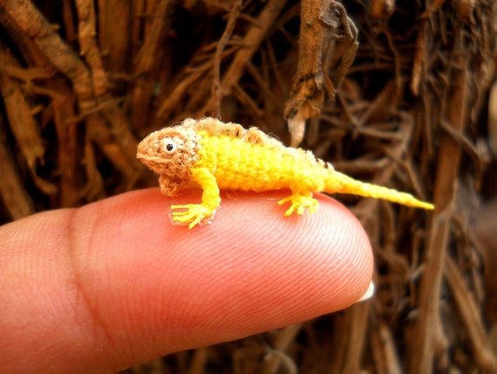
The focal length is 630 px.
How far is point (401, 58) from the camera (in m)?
0.062
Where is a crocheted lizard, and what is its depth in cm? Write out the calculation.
Position in the image: (244, 168)
Edge pixels: (137, 155), (432, 207)
Size in the image = √((432 - 137)² + (207 - 155)²) = 300 px
Physical size ≈ 2.5 cm
Distance = focal length × physical size / size in the image = 630 × 2.5 / 300 = 5.2 cm
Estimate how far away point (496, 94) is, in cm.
6.8
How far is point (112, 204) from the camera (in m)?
0.056
